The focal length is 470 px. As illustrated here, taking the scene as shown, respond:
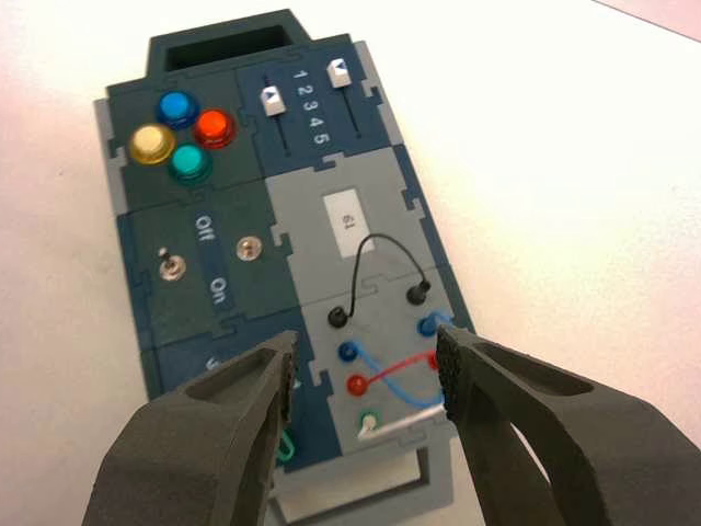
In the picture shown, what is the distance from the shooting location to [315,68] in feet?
1.223

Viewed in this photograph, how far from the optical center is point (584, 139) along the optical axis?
463mm

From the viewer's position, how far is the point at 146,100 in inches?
14.07

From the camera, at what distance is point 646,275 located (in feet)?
1.401

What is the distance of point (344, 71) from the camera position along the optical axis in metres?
0.357

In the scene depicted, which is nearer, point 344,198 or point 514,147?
point 344,198

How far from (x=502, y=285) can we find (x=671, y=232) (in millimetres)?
175

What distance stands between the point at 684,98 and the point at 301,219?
429mm

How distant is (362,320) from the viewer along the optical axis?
1.046 ft

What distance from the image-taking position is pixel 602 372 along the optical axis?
40.1 cm

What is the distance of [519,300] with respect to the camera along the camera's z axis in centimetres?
41.5

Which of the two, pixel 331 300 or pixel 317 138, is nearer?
pixel 331 300

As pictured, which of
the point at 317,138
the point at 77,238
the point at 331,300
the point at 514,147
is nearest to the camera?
the point at 331,300

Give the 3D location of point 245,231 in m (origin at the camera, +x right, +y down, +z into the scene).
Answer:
(-0.075, -0.022, 0.333)

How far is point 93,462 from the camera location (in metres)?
0.360

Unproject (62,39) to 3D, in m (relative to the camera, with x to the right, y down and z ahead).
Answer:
(-0.295, -0.229, 0.469)

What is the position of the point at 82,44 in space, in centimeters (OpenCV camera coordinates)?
(-27.4, -22.4, 46.8)

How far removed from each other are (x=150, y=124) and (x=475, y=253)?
0.293 meters

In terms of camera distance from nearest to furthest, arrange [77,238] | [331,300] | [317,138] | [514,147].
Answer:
[331,300]
[317,138]
[77,238]
[514,147]

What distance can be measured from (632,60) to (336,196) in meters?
0.378

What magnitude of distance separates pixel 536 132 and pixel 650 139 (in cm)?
11.5

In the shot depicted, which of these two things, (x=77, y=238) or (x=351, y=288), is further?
(x=77, y=238)
